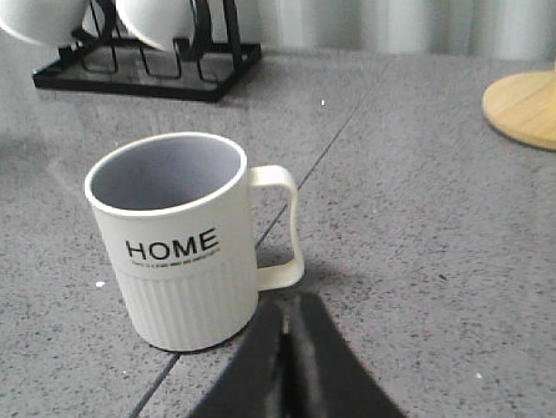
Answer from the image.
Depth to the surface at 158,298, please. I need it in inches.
12.5 in
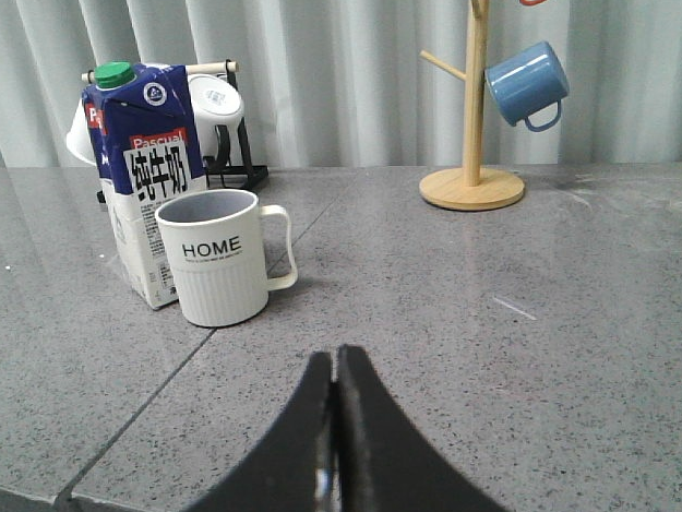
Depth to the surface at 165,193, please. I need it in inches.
18.3 in
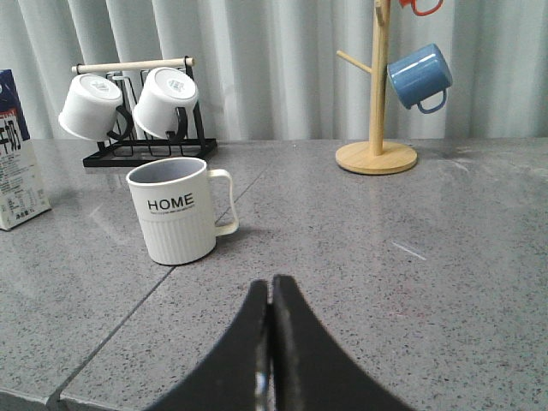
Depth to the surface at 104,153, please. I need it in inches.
32.7 in
